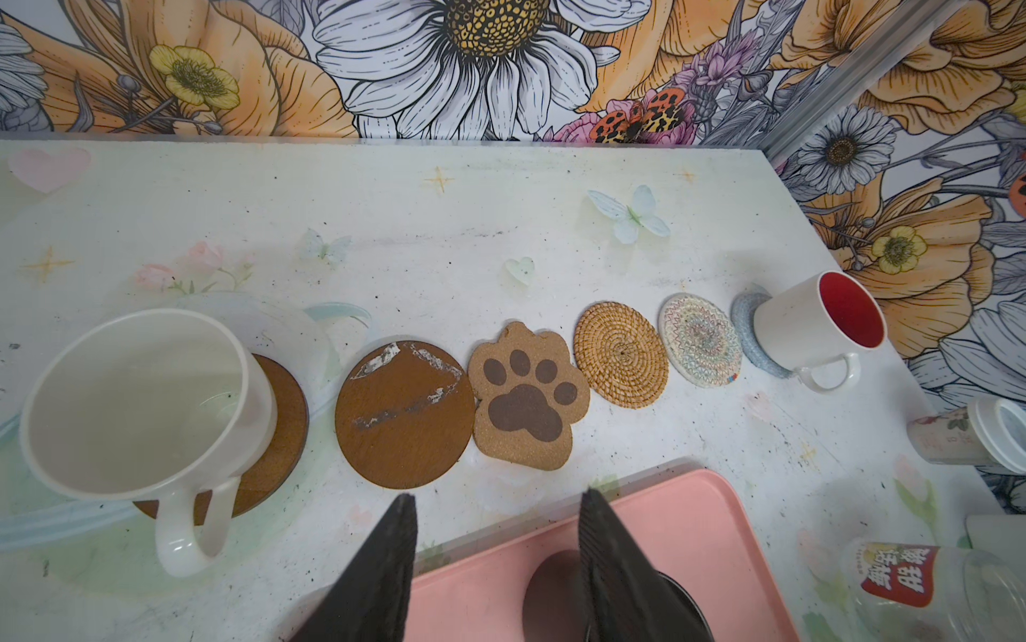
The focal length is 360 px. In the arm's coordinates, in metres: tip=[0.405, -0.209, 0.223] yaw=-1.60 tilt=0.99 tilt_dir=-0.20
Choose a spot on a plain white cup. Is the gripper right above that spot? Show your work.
Plain white cup: at (139, 400)
Going straight down, the gripper lands at: (428, 522)
Offset right in the image: about -0.173 m
Offset up in the image: about 0.059 m
Image right, in the arm's axes = (cos(yaw), sin(yaw)) = (cos(-1.60), sin(-1.60)) = (-0.029, -1.000)
Image up, in the arm's axes = (-sin(yaw), cos(yaw)) = (1.000, -0.029)
Move = offset right * image right + offset up * image up = -0.173 * (-0.029, -1.000) + 0.059 * (1.000, -0.029) = (0.064, 0.171) m
Goal = tip + move = (0.405, -0.209) + (0.064, 0.171) = (0.469, -0.038) m
Length of the move = sqrt(0.064^2 + 0.171^2) = 0.183 m
Lined up (within 0.02 m)? 0.183 >= 0.02, so no
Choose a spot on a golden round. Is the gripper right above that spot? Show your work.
Golden round: at (620, 353)
Going straight down, the gripper lands at: (428, 522)
Offset right in the image: about 0.184 m
Offset up in the image: about 0.139 m
Image right, in the arm's axes = (cos(yaw), sin(yaw)) = (cos(-1.60), sin(-1.60)) = (-0.029, -1.000)
Image up, in the arm's axes = (-sin(yaw), cos(yaw)) = (1.000, -0.029)
Move = offset right * image right + offset up * image up = 0.184 * (-0.029, -1.000) + 0.139 * (1.000, -0.029) = (0.134, -0.188) m
Goal = tip + move = (0.405, -0.209) + (0.134, -0.188) = (0.539, -0.397) m
Length of the move = sqrt(0.134^2 + (-0.188)^2) = 0.231 m
Lined up (within 0.02 m)? 0.231 >= 0.02, so no
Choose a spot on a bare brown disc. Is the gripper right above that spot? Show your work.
Bare brown disc: at (405, 413)
Going straight down, the gripper lands at: (428, 522)
Offset right in the image: about -0.025 m
Offset up in the image: about 0.071 m
Image right, in the arm's axes = (cos(yaw), sin(yaw)) = (cos(-1.60), sin(-1.60)) = (-0.029, -1.000)
Image up, in the arm's axes = (-sin(yaw), cos(yaw)) = (1.000, -0.029)
Move = offset right * image right + offset up * image up = -0.025 * (-0.029, -1.000) + 0.071 * (1.000, -0.029) = (0.072, 0.023) m
Goal = tip + move = (0.405, -0.209) + (0.072, 0.023) = (0.477, -0.186) m
Length of the move = sqrt(0.072^2 + 0.023^2) = 0.076 m
Lined up (within 0.02 m)? 0.076 >= 0.02, so no
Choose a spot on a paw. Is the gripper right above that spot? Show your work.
Paw: at (528, 397)
Going straight down, the gripper lands at: (428, 522)
Offset right in the image: about 0.080 m
Offset up in the image: about 0.091 m
Image right, in the arm's axes = (cos(yaw), sin(yaw)) = (cos(-1.60), sin(-1.60)) = (-0.029, -1.000)
Image up, in the arm's axes = (-sin(yaw), cos(yaw)) = (1.000, -0.029)
Move = offset right * image right + offset up * image up = 0.080 * (-0.029, -1.000) + 0.091 * (1.000, -0.029) = (0.089, -0.083) m
Goal = tip + move = (0.405, -0.209) + (0.089, -0.083) = (0.494, -0.292) m
Length of the move = sqrt(0.089^2 + (-0.083)^2) = 0.122 m
Lined up (within 0.02 m)? 0.122 >= 0.02, so no
